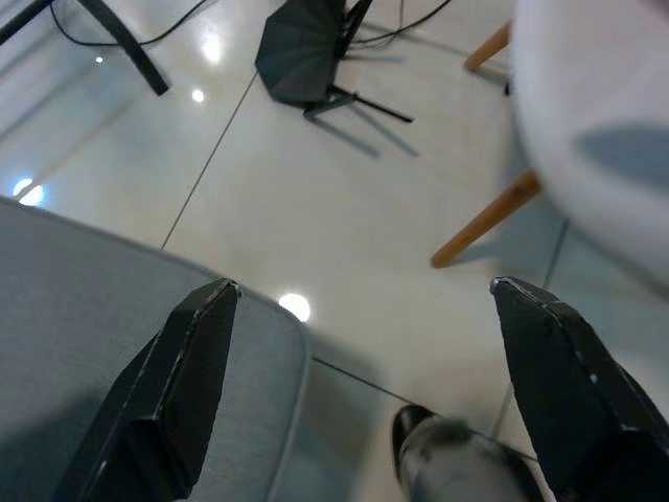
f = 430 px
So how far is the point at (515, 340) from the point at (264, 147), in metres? 0.761 m
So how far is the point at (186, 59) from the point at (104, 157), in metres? 0.254 m
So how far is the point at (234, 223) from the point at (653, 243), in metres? 0.642 m
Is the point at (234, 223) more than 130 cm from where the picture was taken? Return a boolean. false
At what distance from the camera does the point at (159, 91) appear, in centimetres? 83.8 cm
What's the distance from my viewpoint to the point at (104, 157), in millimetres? 824 mm
